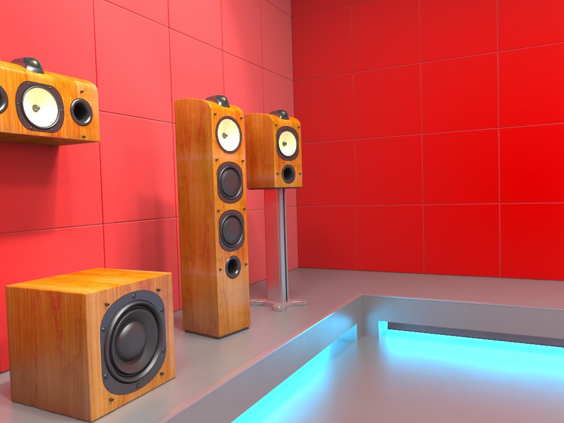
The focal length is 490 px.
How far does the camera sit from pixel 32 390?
1455mm

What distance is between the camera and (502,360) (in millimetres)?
2431

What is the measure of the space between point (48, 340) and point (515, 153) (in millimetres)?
2934

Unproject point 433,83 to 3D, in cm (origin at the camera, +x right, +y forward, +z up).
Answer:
(106, 341, 90)

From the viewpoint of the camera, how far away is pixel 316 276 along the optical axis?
140 inches

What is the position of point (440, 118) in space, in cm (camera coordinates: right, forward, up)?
(111, 340, 65)

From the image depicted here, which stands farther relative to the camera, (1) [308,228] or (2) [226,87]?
(1) [308,228]

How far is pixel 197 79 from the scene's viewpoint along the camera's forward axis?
279 cm

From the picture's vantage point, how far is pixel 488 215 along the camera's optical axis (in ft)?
10.8

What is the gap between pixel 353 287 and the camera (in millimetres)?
3090

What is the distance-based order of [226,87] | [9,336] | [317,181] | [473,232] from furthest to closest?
[317,181] > [473,232] > [226,87] > [9,336]

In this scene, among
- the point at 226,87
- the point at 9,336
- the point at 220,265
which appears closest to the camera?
the point at 9,336

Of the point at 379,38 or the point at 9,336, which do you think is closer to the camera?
the point at 9,336

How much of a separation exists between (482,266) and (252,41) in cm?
219

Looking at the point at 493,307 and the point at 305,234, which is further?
the point at 305,234

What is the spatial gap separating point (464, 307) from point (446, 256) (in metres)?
0.84

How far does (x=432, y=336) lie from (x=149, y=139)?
193cm

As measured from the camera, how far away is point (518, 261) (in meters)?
3.22

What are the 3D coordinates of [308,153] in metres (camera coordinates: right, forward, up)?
(0.21, 3.87, 0.46)

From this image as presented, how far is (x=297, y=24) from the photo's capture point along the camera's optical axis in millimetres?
3862

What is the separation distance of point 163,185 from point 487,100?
2.20 meters

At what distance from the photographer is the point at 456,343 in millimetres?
2705

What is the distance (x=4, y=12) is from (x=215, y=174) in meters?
0.96
